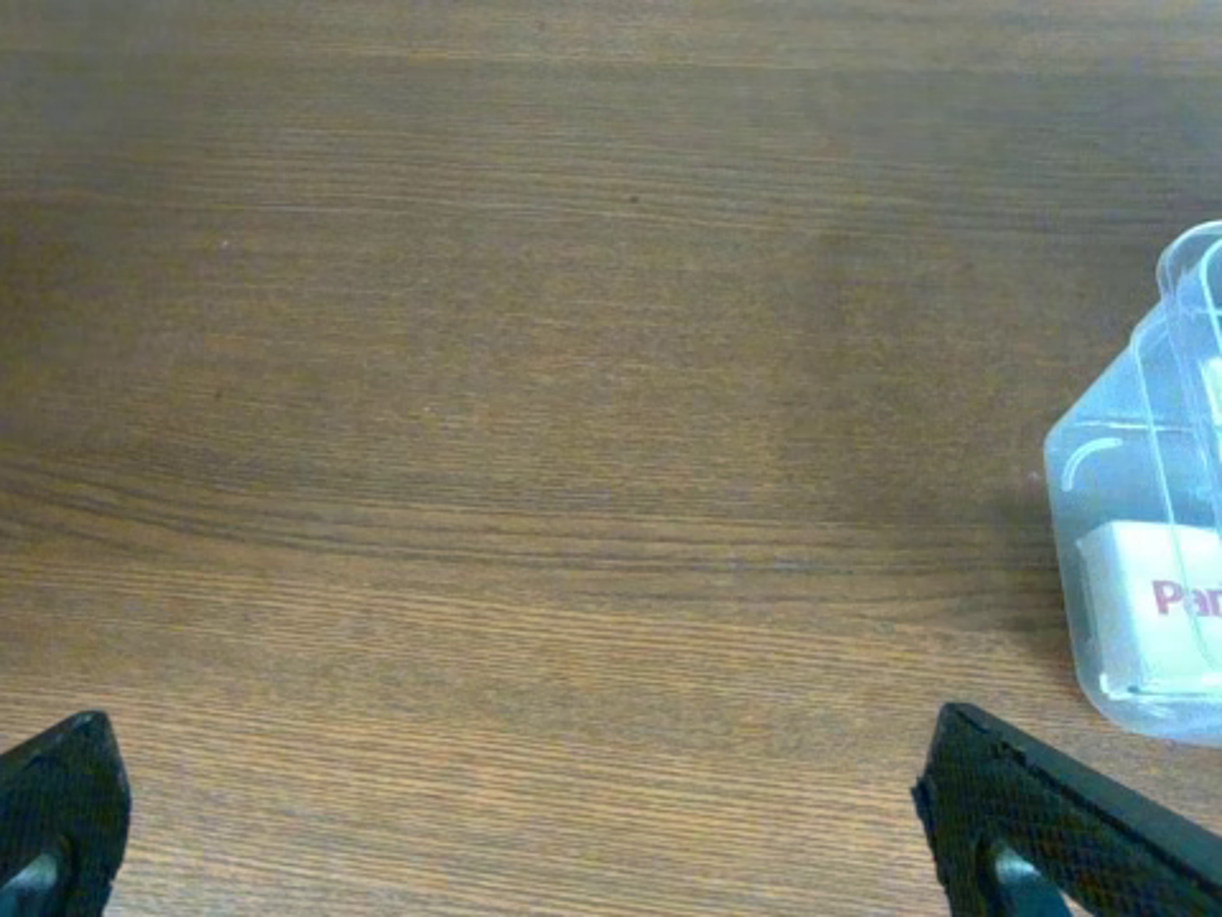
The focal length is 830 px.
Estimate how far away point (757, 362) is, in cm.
33.2
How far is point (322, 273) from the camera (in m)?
0.366
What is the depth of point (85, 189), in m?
0.399
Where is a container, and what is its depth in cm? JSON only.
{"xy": [1195, 449], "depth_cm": 21.7}
